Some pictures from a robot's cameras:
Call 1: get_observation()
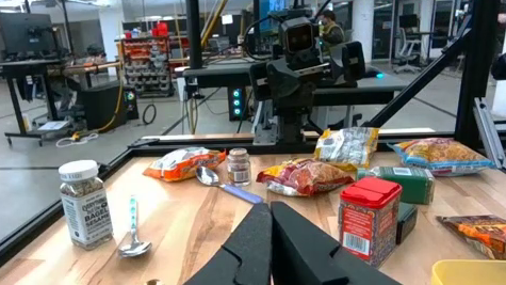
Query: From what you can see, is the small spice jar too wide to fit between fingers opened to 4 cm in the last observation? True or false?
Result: true
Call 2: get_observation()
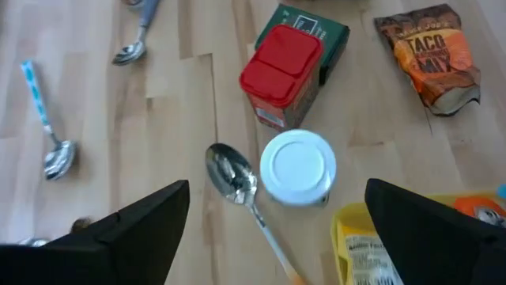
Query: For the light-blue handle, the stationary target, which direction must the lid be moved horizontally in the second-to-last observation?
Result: right
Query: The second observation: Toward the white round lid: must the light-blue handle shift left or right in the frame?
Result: right
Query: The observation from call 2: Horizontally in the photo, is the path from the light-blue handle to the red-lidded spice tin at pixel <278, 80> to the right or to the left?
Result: right
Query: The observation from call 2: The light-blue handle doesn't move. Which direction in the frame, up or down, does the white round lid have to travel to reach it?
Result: up
